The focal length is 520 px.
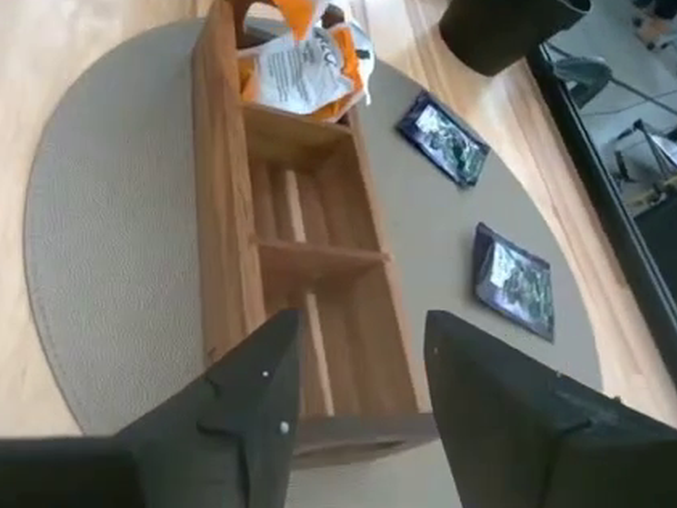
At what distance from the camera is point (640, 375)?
40.2cm

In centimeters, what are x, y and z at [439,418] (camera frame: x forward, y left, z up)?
(9.9, -1.9, -3.1)

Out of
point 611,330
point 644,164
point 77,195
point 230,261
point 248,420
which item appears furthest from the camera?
point 644,164

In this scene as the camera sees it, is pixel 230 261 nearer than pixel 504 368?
No

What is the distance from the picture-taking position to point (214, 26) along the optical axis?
0.27 meters

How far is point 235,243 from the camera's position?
0.683ft

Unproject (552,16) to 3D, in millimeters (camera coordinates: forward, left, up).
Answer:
(450, -185, 205)

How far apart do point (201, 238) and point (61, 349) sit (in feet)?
0.26

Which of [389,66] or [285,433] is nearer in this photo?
[285,433]

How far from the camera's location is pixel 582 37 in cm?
350.6

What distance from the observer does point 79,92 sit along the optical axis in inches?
10.19

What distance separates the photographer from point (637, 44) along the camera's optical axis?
159.81 inches

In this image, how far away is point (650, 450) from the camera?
48mm

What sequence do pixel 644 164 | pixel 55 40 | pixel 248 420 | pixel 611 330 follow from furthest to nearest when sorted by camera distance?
pixel 644 164
pixel 611 330
pixel 55 40
pixel 248 420

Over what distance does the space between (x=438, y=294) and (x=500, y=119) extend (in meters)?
0.24

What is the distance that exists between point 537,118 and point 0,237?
1.615ft

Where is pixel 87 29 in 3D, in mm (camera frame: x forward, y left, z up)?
(281, 140, 125)

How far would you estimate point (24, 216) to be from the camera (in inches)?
8.45

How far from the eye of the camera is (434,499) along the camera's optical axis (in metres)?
0.25

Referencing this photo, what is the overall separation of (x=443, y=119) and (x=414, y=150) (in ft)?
0.17

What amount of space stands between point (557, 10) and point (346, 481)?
0.41 metres

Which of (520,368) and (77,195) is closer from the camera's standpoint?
(520,368)

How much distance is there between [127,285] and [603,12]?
188.99 inches
